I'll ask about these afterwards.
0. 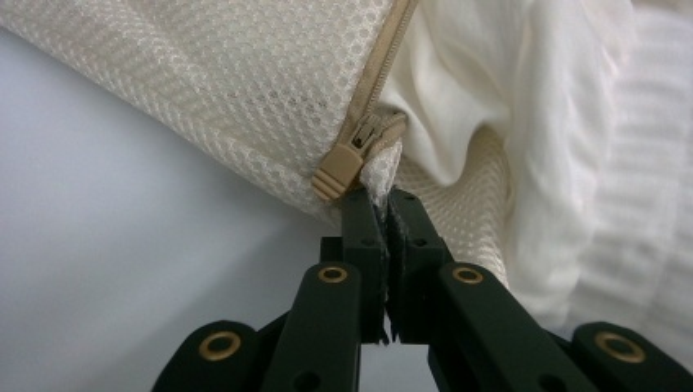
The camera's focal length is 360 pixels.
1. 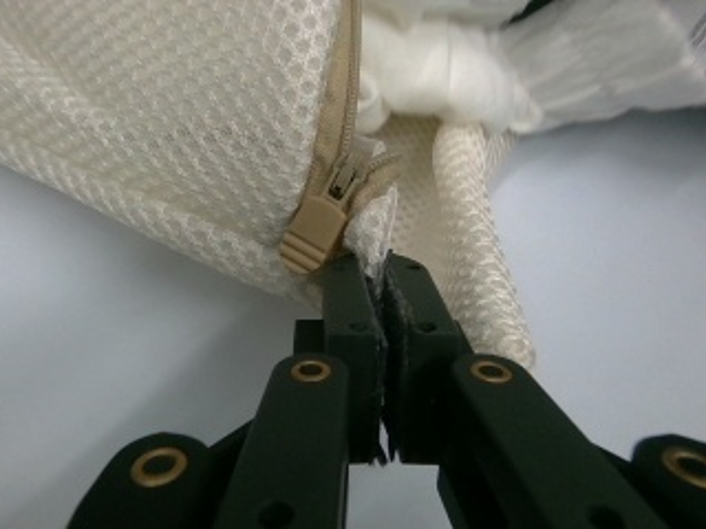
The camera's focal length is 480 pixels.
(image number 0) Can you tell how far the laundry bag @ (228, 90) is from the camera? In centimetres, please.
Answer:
11.3
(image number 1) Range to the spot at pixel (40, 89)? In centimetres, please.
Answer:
9.5
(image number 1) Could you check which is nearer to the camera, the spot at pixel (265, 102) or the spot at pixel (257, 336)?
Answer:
spot at pixel (265, 102)
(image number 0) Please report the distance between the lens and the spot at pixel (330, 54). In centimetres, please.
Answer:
9.7
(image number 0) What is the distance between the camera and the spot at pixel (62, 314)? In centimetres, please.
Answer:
11.2
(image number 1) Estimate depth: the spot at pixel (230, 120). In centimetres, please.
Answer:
10.6
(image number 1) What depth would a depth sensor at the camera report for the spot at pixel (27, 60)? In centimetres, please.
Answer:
9.5
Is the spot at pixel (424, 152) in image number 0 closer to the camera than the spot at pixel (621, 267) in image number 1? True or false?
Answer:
true
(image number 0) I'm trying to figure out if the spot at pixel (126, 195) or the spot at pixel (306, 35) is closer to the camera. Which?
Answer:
spot at pixel (306, 35)
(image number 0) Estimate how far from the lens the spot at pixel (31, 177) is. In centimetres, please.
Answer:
12.9
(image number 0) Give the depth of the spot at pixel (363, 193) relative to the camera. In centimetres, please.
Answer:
10.1
